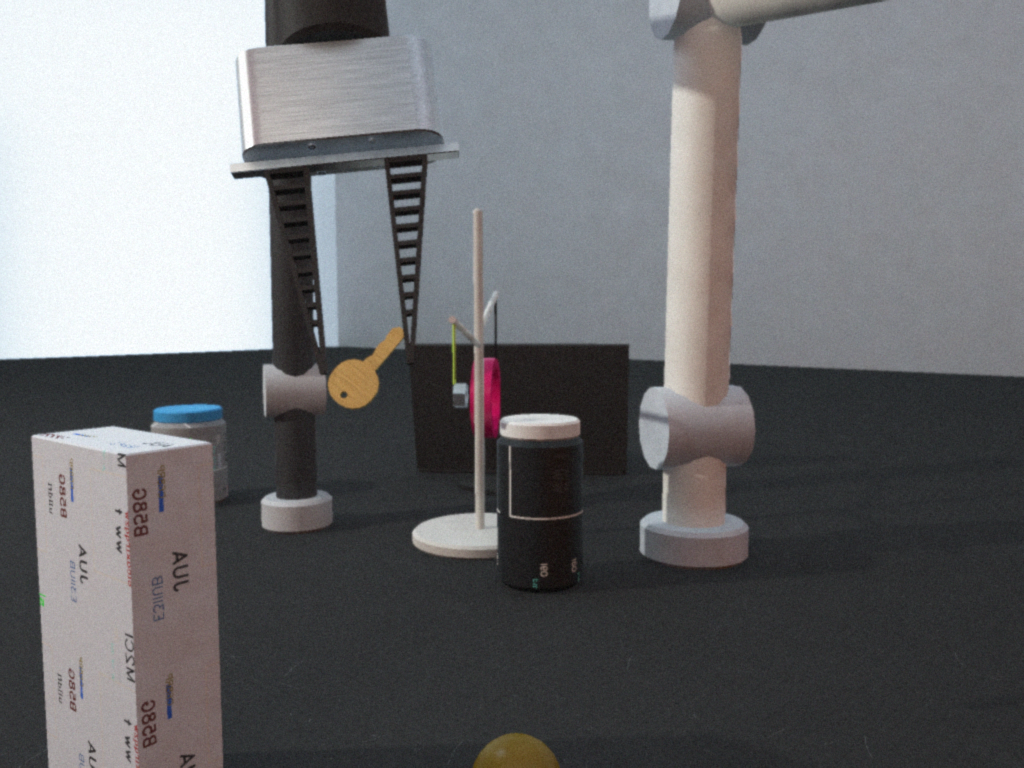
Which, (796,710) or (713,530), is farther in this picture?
(713,530)

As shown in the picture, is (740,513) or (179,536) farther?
(740,513)

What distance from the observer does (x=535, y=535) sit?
713 mm

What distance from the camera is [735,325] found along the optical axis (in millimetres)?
3830

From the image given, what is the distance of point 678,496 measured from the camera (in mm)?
805

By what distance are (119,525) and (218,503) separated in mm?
737

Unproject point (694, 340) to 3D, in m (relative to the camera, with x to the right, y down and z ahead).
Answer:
(0.169, -0.040, 0.783)

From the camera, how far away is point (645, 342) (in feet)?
13.696

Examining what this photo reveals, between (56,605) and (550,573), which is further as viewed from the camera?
(550,573)

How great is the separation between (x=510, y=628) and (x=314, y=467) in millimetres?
381

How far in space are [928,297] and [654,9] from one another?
287.0cm

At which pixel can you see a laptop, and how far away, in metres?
[525,389], 1.206 metres

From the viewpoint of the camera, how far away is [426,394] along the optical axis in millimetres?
1222

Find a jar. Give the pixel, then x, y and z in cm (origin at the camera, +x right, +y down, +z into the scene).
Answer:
[540,502], at (2.4, 9.9, 71.0)

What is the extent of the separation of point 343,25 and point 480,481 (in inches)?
19.81

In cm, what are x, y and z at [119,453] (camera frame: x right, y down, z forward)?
(-16.6, 2.9, 35.9)

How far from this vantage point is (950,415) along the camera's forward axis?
193.3cm

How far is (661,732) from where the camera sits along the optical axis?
483mm

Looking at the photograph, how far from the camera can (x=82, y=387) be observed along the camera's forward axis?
2.735 meters
